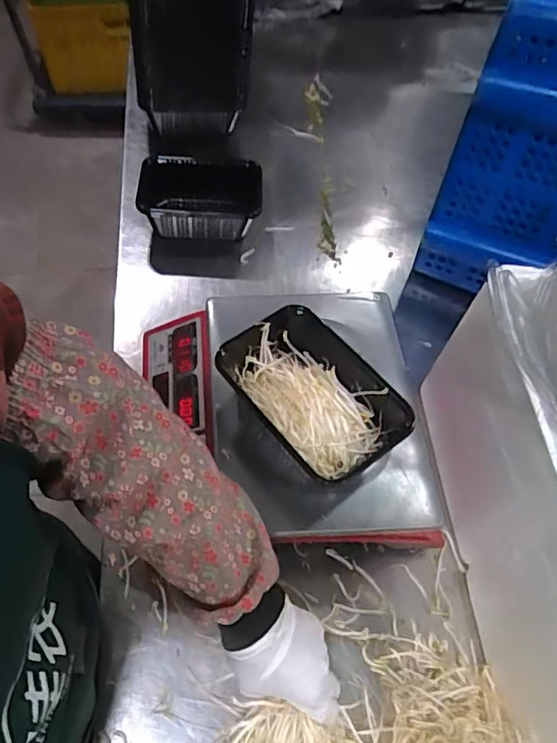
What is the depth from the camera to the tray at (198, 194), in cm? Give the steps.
Opposite edges: (135, 196), (262, 202)
True span parallel to the image plane ≈ 19.3 cm
Apparent span = √((262 − 135)² + (202 − 196)²) = 127 px
Focal length ≈ 560 px
Distance = focal length × true span ÷ apparent span = 560 × 19.3 ÷ 127 = 85.1 cm
